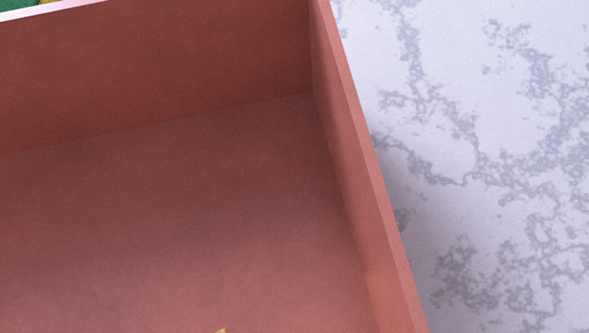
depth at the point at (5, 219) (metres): 0.567
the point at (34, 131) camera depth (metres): 0.574
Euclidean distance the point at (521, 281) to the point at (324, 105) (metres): 0.144
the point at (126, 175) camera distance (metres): 0.577
